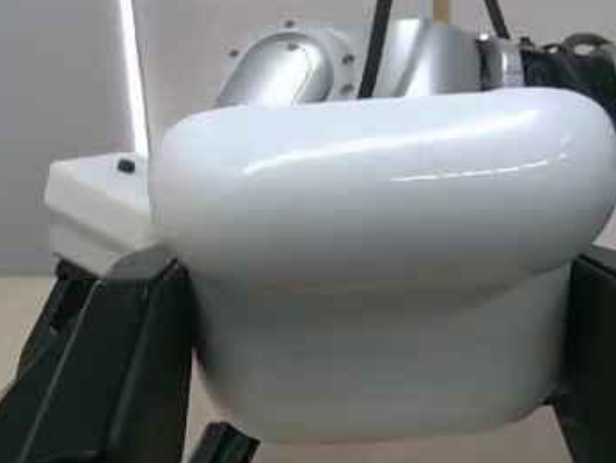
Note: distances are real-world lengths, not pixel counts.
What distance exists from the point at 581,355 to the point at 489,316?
0.014 metres

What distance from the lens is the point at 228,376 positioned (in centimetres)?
9.2

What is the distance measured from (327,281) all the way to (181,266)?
2.0 centimetres

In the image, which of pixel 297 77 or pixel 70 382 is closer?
pixel 70 382

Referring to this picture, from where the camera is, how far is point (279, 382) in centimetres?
9.1

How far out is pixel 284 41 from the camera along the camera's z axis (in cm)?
27.9

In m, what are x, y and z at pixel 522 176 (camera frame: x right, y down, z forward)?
(0.023, -0.006, 0.075)

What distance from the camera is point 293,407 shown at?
0.093m

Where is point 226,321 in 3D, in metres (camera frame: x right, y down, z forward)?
(-0.010, 0.011, 0.088)

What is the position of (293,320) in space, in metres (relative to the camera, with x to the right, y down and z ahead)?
(-0.002, 0.011, 0.087)

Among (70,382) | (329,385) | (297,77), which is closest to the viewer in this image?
(70,382)

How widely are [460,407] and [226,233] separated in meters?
0.040

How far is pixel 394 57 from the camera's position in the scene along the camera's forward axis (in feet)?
0.871

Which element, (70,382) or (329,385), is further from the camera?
(329,385)

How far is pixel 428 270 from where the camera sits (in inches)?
3.11

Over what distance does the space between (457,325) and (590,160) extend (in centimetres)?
2.5

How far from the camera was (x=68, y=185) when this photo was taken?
0.233m

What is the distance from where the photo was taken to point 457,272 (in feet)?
0.260

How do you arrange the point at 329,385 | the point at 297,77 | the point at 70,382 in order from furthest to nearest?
1. the point at 297,77
2. the point at 329,385
3. the point at 70,382

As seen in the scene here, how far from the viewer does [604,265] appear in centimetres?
8.5

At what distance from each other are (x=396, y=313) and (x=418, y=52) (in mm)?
196
